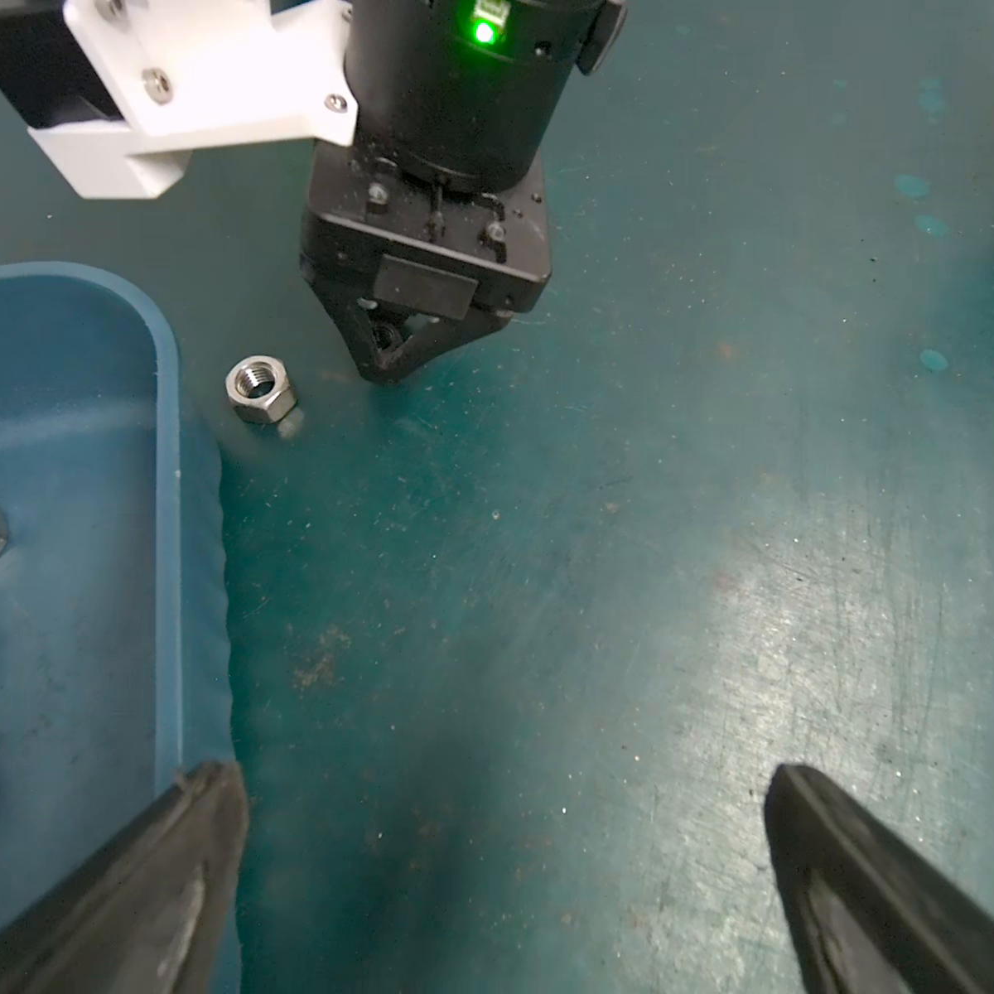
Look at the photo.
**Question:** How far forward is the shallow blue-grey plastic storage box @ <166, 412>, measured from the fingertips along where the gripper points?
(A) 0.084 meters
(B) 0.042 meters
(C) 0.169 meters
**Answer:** (A)

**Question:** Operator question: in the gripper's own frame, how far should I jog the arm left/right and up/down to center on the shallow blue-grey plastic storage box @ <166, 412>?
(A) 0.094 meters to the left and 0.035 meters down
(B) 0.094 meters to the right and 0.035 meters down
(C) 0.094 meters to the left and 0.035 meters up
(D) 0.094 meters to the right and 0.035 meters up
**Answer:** (C)

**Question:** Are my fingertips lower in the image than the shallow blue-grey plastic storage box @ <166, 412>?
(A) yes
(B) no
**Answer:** (A)

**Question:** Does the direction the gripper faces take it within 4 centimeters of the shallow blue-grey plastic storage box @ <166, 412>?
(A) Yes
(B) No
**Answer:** (B)

